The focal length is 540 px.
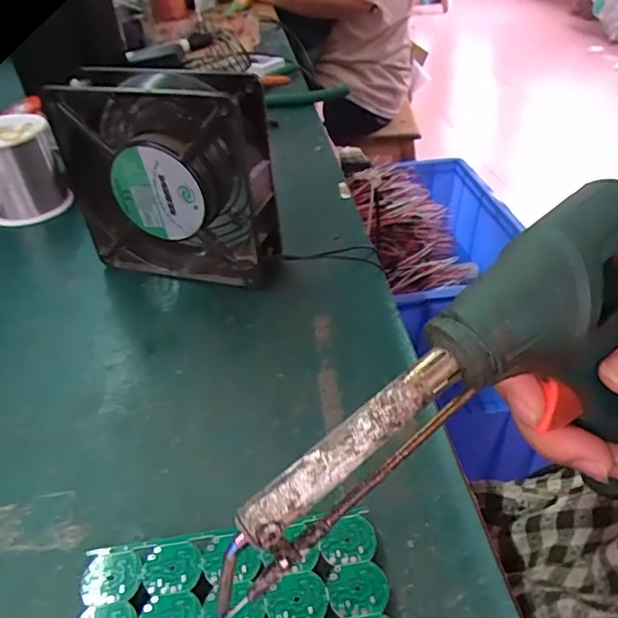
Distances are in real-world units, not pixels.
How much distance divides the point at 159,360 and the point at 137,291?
0.07 m

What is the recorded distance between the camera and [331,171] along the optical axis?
1.576 feet

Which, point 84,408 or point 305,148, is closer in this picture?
point 84,408

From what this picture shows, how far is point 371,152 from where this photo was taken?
140.1 cm

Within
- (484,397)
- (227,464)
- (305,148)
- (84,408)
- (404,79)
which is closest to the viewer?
(227,464)

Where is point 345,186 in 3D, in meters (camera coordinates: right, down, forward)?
(0.031, -0.102, 0.447)

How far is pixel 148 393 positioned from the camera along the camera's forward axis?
278 millimetres

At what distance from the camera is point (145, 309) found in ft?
1.11

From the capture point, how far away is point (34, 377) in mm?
292

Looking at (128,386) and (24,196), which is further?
(24,196)

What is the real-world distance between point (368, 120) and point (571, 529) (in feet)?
4.02

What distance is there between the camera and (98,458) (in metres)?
0.25

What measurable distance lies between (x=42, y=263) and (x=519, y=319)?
338 millimetres

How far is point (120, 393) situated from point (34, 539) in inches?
3.16

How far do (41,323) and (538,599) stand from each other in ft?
0.98

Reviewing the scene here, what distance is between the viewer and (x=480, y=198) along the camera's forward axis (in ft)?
3.85

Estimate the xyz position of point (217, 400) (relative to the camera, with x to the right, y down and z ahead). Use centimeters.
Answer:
(-4.6, 4.6, 27.4)

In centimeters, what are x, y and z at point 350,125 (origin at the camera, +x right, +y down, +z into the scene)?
(9.9, -44.2, 130.0)

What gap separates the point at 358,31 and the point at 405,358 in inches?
41.41

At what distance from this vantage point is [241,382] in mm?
284

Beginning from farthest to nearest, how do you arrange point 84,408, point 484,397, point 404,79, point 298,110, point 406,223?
1. point 404,79
2. point 406,223
3. point 484,397
4. point 298,110
5. point 84,408

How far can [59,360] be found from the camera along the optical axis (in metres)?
0.30

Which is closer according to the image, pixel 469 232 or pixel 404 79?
pixel 469 232
